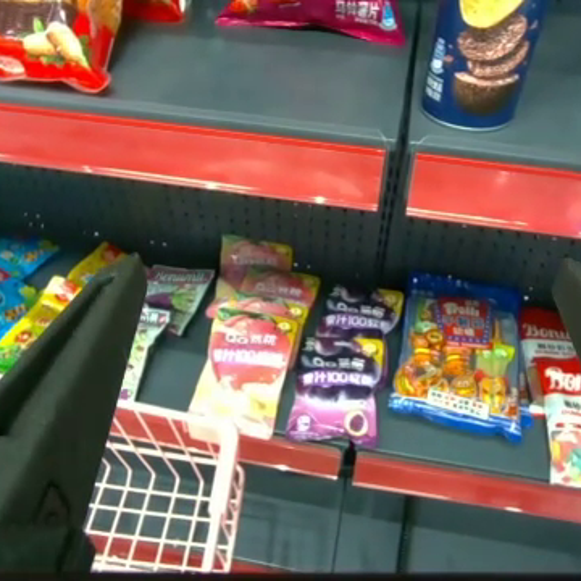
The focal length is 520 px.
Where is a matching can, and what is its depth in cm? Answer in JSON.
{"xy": [488, 29], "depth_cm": 30.6}
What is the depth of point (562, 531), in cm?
93.5
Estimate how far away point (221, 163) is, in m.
0.351
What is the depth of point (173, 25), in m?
0.474
